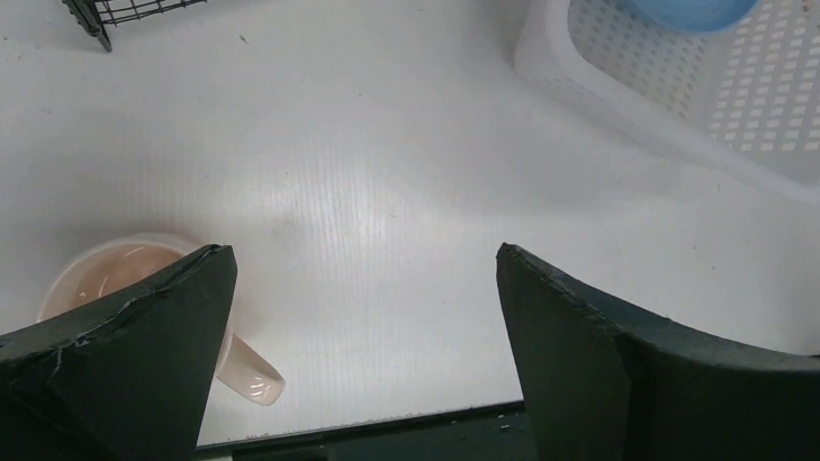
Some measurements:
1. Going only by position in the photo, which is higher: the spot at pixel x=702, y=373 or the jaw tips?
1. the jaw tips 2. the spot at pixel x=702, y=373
1
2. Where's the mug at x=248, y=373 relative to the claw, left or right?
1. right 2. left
2
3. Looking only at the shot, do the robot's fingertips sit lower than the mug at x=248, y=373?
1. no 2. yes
1
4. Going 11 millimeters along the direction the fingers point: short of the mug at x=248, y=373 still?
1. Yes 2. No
1
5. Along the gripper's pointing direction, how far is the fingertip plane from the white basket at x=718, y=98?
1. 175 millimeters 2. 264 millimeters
2
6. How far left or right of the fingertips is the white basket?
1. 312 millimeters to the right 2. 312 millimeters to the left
1
